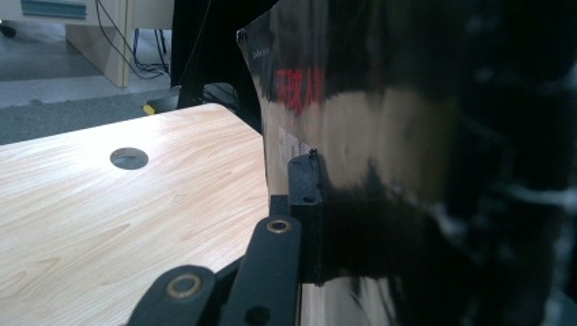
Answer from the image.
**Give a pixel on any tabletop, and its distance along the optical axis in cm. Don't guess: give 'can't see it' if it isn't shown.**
(102, 204), 35 cm

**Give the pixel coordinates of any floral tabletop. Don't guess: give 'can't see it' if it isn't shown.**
can't see it

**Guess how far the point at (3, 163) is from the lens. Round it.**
35 cm

